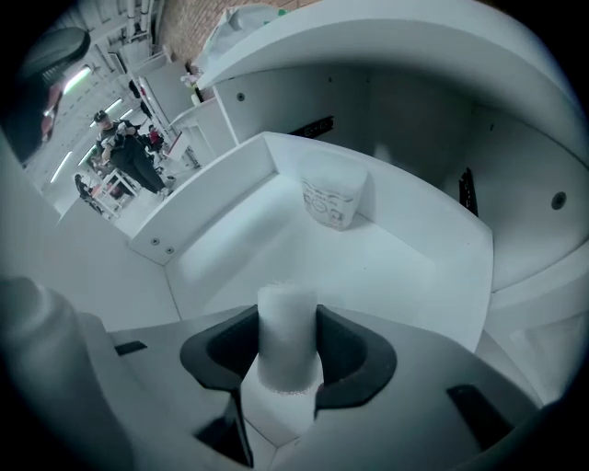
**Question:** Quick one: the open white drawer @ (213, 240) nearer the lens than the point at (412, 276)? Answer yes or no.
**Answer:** No

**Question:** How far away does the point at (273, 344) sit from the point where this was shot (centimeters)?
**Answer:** 8.5

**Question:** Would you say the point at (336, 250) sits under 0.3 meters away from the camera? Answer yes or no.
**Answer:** Yes

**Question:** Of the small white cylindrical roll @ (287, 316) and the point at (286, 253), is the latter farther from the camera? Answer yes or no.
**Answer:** Yes

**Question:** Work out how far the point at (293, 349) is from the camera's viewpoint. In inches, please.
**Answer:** 3.3

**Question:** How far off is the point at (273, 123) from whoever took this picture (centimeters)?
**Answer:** 23.9

